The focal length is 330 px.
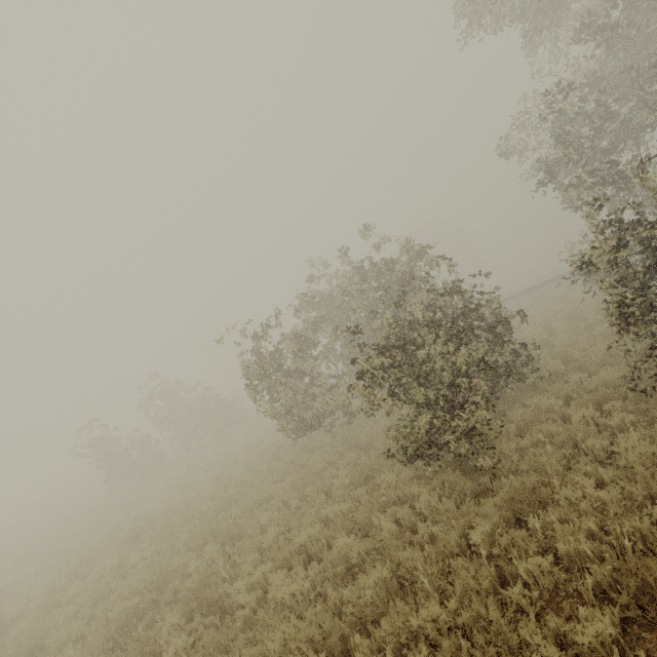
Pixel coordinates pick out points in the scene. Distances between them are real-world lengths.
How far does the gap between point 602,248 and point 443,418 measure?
13.5ft

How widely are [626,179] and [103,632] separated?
58.5ft

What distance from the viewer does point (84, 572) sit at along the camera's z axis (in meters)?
10.5

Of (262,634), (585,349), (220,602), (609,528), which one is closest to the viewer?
(609,528)

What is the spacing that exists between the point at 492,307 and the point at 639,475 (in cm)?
554

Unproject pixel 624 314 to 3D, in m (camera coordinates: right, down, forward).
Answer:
(5.09, -0.24, 5.65)

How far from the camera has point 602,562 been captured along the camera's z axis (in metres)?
4.31

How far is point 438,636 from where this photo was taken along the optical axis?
13.1ft

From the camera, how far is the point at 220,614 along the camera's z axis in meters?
6.66

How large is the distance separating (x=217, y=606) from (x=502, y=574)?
18.0ft

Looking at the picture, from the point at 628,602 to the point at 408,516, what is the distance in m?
3.68

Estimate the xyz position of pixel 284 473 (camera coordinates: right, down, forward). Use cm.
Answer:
(-161, 535, 1211)

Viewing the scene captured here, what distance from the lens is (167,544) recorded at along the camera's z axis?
10617mm

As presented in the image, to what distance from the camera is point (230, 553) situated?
8.32 m

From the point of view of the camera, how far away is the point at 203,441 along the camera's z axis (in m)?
30.4

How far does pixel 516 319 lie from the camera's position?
20.0m

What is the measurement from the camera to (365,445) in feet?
37.7

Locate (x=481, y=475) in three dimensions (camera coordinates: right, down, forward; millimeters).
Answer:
(3367, 3232, 7207)

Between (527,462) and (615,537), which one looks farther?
(527,462)

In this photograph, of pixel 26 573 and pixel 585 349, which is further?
pixel 26 573

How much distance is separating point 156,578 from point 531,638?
330 inches

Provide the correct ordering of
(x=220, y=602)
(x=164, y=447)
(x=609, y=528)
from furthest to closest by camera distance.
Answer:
1. (x=164, y=447)
2. (x=220, y=602)
3. (x=609, y=528)

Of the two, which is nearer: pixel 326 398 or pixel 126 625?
pixel 126 625
